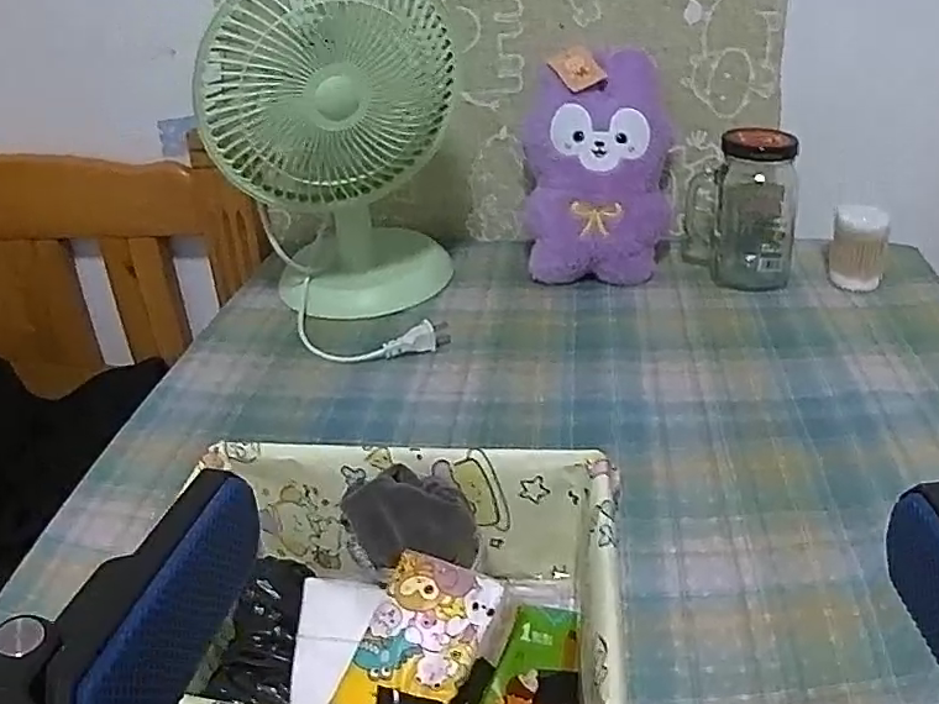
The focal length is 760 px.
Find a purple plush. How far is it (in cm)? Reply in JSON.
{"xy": [597, 213], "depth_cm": 69.4}
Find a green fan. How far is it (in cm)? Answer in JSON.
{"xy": [329, 62], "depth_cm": 54.6}
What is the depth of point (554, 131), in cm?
70.3
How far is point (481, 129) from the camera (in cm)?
77.7
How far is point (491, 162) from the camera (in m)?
0.792
